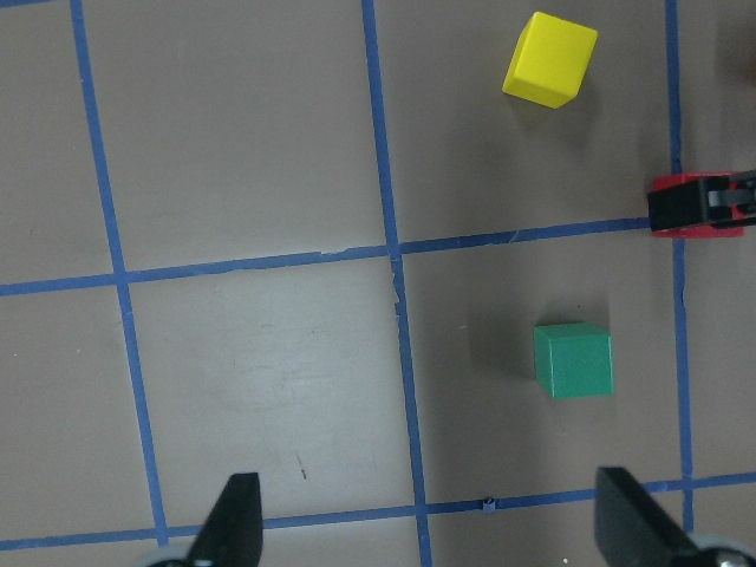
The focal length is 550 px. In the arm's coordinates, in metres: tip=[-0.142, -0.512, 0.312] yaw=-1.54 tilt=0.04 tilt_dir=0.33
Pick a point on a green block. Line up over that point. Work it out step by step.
Green block: at (573, 351)
Where the gripper would land: (402, 323)
Gap right in the image ≈ 0.131 m
Gap up in the image ≈ -0.017 m
Image right, in the arm's axes = (cos(yaw), sin(yaw)) = (cos(-1.54), sin(-1.54)) = (0.031, -1.000)
Image up, in the arm's axes = (-sin(yaw), cos(yaw)) = (1.000, 0.031)
Move = gap right × image right + gap up × image up = 0.131 × (0.031, -1.000) + (-0.017) × (1.000, 0.031) = (-0.013, -0.132) m
New position = tip + move = (-0.142, -0.512) + (-0.013, -0.132) = (-0.155, -0.644) m
Length of the move = √((-0.013)² + (-0.132)²) = 0.133 m
Already lined up (within 0.02 m)? 0.133 ≥ 0.02, so no
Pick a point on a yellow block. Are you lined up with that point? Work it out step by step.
Yellow block: at (555, 46)
Where the gripper would land: (402, 323)
Gap right in the image ≈ 0.114 m
Gap up in the image ≈ 0.209 m
Image right, in the arm's axes = (cos(yaw), sin(yaw)) = (cos(-1.54), sin(-1.54)) = (0.031, -1.000)
Image up, in the arm's axes = (-sin(yaw), cos(yaw)) = (1.000, 0.031)
Move = gap right × image right + gap up × image up = 0.114 × (0.031, -1.000) + 0.209 × (1.000, 0.031) = (0.213, -0.108) m
New position = tip + move = (-0.142, -0.512) + (0.213, -0.108) = (0.071, -0.620) m
Length of the move = √(0.213² + (-0.108)²) = 0.239 m
Lined up (within 0.02 m)? 0.239 ≥ 0.02, so no
